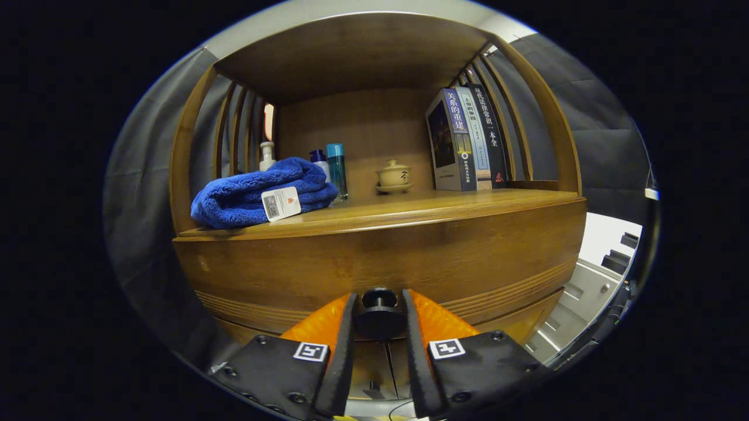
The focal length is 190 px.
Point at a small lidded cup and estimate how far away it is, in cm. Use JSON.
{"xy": [393, 175], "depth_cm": 41.2}
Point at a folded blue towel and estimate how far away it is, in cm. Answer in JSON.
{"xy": [263, 196], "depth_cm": 17.4}
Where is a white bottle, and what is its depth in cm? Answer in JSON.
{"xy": [267, 155], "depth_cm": 38.5}
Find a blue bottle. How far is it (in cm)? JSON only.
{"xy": [337, 169], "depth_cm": 40.9}
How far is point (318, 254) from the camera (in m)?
0.151
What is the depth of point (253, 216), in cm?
16.3
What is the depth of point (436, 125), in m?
0.383
